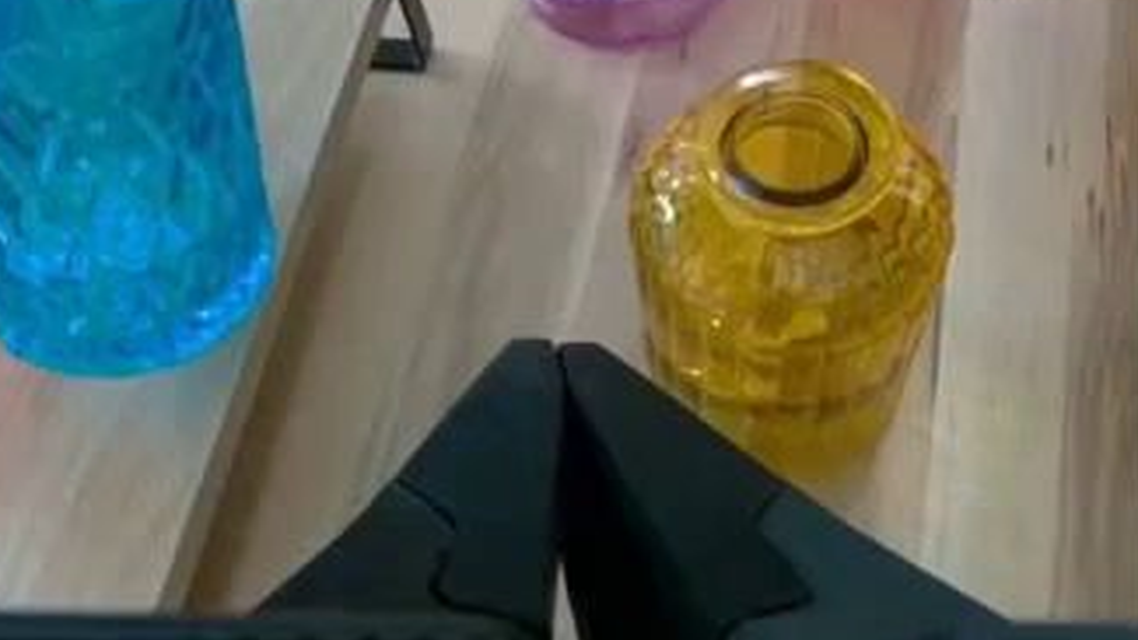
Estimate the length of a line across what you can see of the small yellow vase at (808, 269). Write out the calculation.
Actual size: about 5.8 cm
Opposite edges: (627, 201), (925, 314)
Apparent size = sqrt((925 - 627)^2 + (314 - 201)^2) = 319 px
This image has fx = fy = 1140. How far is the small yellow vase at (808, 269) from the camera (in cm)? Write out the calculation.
Distance from the camera = focal length * actual size / apparent size = 1140 * 5.8 / 319 = 20.7 cm
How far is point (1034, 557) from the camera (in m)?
0.242
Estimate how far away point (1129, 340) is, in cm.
26.3
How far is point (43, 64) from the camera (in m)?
0.177
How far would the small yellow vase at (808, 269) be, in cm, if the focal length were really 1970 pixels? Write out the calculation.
Distance from the camera = focal length * actual size / apparent size = 1970 * 5.8 / 319 = 35.8 cm
